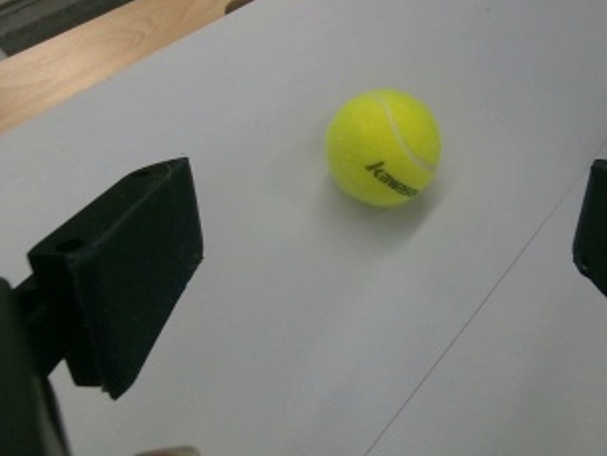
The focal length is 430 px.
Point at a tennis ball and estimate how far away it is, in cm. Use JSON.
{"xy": [383, 138], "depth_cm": 22.2}
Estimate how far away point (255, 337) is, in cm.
22.1
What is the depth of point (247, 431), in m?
0.198
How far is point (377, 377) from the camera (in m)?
0.215
